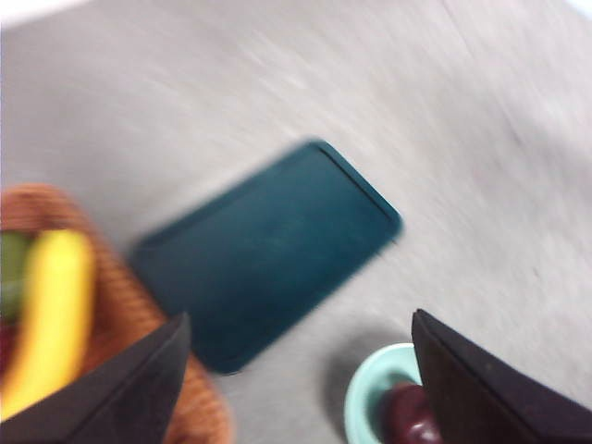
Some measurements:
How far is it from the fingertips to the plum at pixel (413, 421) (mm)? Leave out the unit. 266
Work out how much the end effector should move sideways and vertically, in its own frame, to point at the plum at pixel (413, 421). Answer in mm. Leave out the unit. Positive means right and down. [+88, +196]
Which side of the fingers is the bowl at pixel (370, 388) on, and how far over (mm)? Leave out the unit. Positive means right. +62
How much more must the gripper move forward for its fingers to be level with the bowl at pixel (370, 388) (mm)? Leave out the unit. 211
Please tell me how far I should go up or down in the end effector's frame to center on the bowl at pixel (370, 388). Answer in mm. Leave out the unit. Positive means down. +214
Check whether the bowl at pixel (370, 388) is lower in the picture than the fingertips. yes
